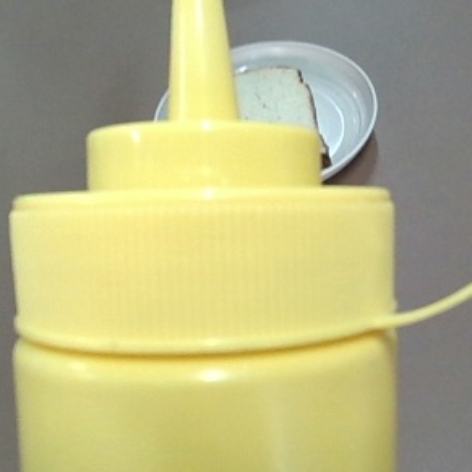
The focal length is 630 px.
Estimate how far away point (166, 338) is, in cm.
7.5
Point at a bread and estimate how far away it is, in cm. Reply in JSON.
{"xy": [274, 94], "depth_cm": 57.5}
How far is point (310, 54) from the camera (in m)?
0.600
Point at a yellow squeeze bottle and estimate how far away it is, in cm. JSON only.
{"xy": [206, 365], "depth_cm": 7.5}
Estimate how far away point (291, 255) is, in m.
0.076
